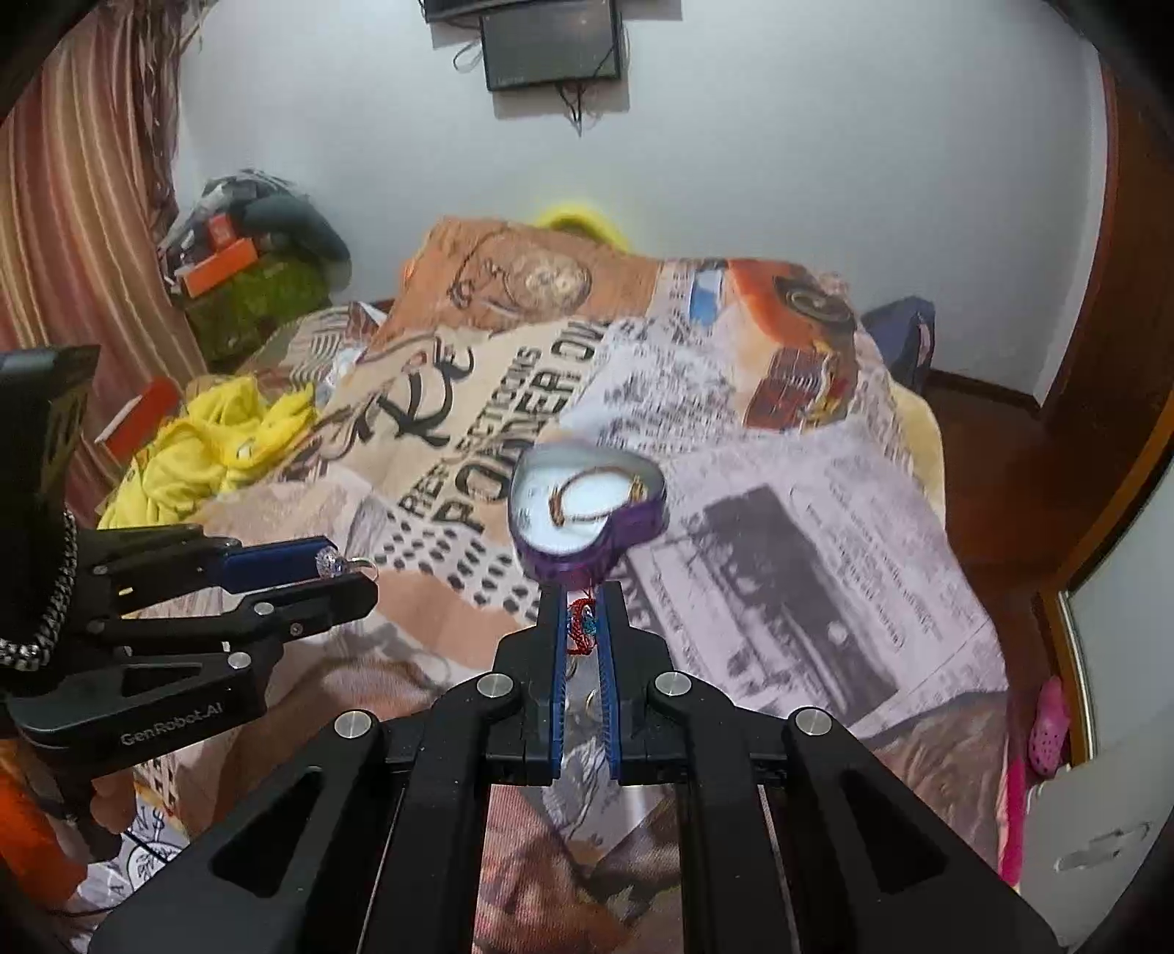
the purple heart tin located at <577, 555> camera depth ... 23.9 centimetres
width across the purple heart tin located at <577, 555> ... 9.5 centimetres
